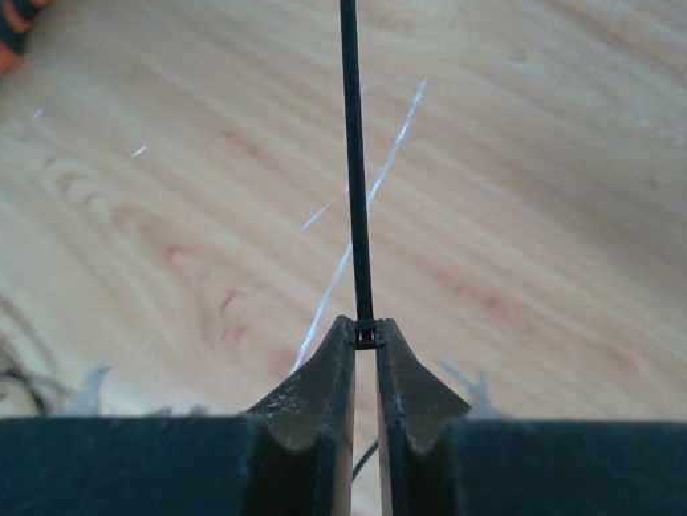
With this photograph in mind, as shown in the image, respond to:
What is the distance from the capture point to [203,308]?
273 millimetres

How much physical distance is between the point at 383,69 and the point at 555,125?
0.090 metres

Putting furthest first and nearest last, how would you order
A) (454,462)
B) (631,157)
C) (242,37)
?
1. (242,37)
2. (631,157)
3. (454,462)

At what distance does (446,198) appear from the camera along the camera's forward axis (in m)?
0.256

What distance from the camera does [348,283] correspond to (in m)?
0.261

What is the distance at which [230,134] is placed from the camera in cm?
27.5

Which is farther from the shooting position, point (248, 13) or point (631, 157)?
point (248, 13)

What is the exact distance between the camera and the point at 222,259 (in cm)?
27.3

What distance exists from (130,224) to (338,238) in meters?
0.113

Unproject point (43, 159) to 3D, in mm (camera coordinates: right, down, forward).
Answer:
(-166, -54, 292)

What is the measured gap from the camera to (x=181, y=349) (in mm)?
274

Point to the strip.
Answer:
(352, 133)

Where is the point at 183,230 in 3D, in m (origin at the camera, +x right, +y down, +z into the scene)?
(-0.084, -0.015, 0.277)

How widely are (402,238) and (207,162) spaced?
0.363 feet

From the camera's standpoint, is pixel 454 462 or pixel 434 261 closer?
pixel 454 462

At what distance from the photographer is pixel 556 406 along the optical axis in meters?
0.243

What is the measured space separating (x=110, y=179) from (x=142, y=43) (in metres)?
0.077

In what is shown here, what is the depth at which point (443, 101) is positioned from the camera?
0.258m
